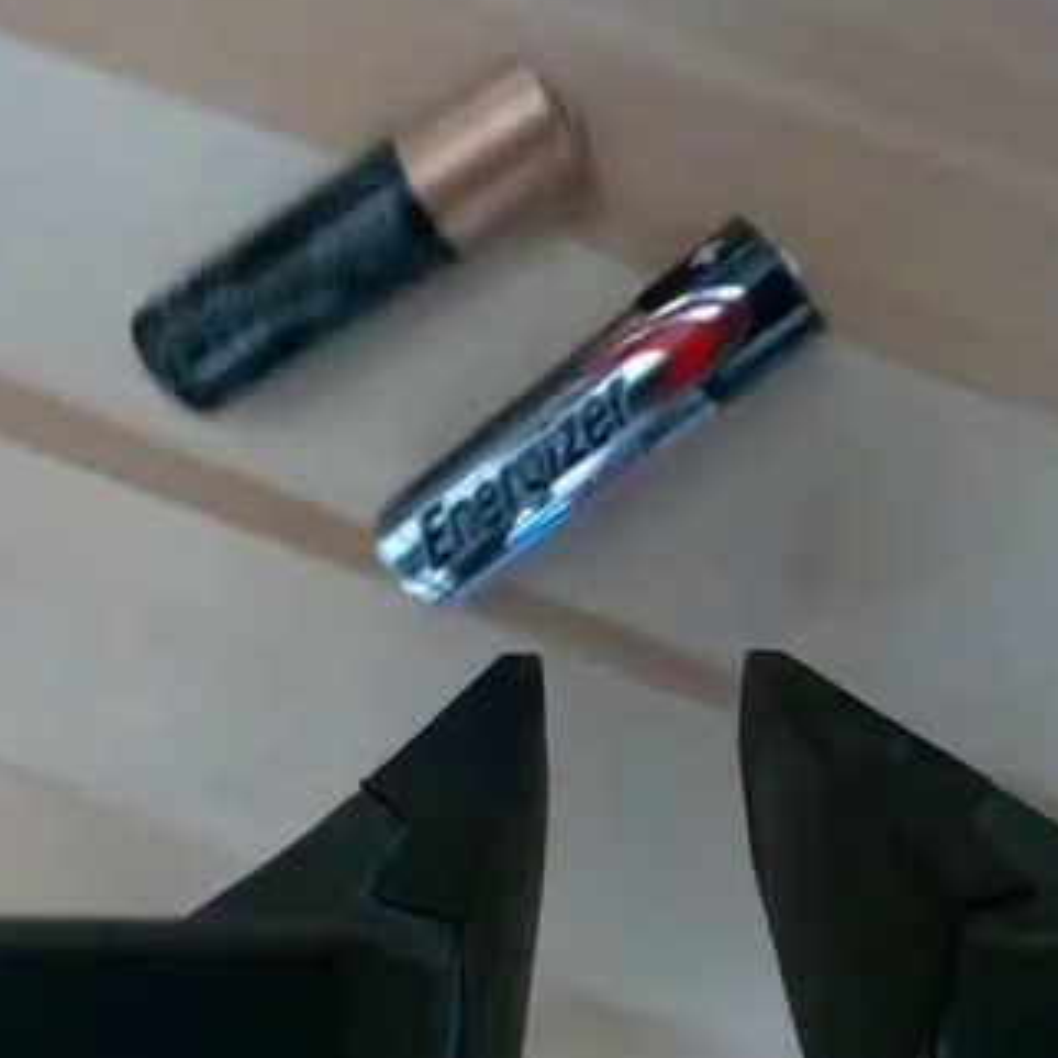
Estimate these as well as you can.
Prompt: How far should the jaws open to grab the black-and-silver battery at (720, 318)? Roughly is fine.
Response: about 0.01 meters

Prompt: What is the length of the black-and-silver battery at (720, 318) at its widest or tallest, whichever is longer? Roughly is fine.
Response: about 0.05 meters

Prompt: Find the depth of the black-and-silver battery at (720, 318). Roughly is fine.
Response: about 0.10 meters

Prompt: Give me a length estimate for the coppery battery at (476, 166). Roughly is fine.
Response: about 0.05 meters

